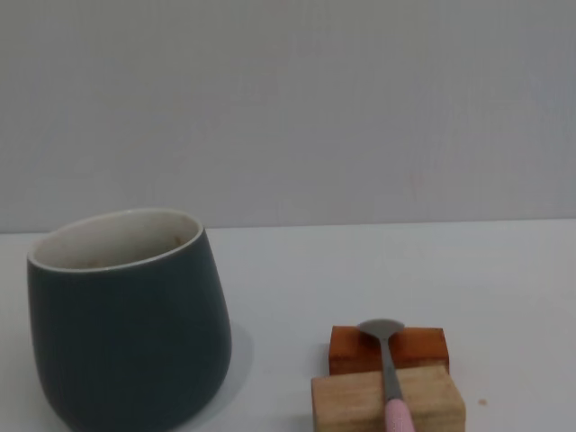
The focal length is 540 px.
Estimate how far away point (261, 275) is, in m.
0.415
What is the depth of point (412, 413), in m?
0.218
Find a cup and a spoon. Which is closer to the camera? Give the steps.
Cup: at (127, 334), depth: about 23.7 cm
Spoon: at (389, 361), depth: about 26.5 cm
Compare the depths: 23.7 < 26.5
Answer: cup
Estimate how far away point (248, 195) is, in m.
0.500
